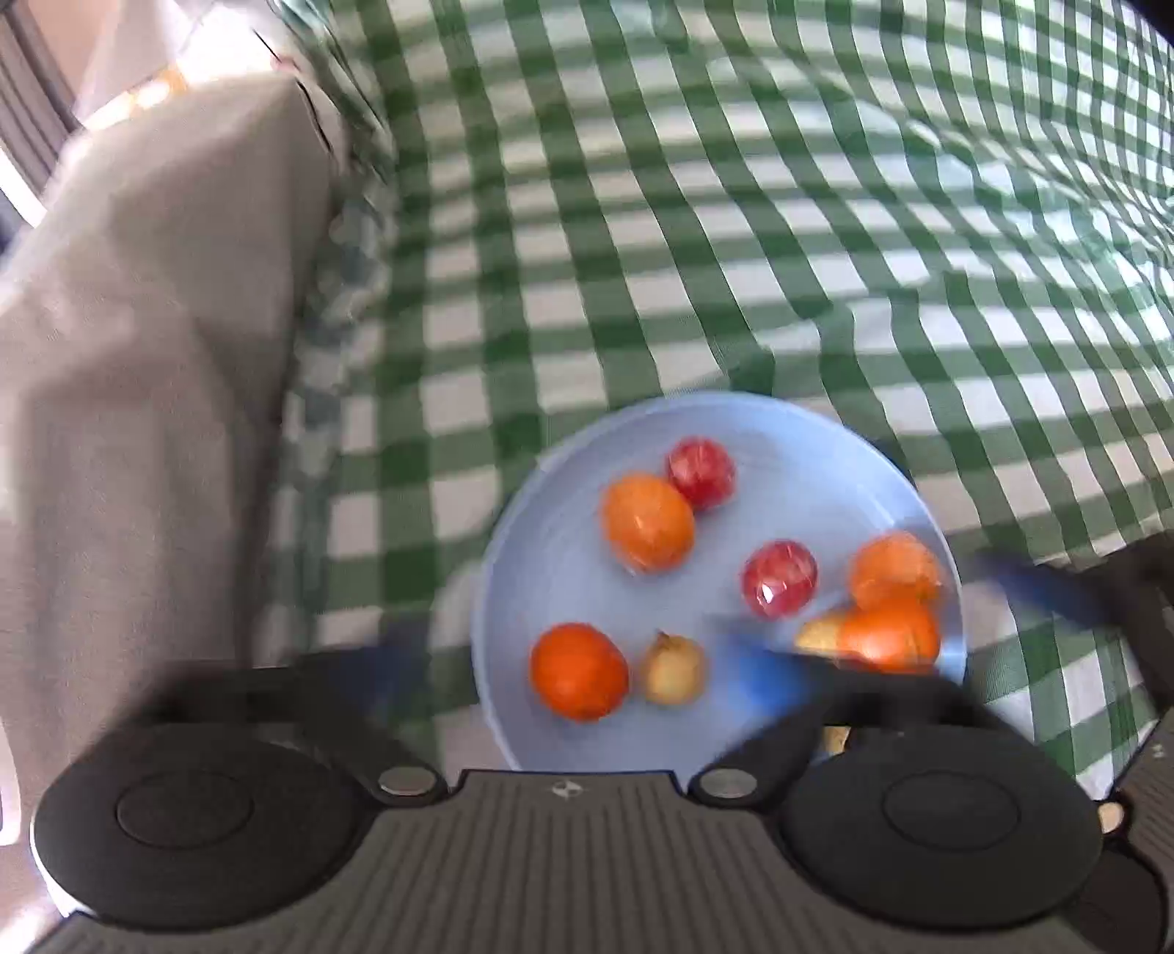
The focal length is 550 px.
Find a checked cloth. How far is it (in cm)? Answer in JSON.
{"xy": [902, 220], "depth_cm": 32.0}
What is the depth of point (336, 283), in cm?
31.3
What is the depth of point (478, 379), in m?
0.280
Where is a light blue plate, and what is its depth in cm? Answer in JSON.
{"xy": [813, 485], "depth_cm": 22.8}
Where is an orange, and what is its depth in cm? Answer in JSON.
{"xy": [577, 667], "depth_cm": 17.9}
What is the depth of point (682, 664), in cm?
18.7
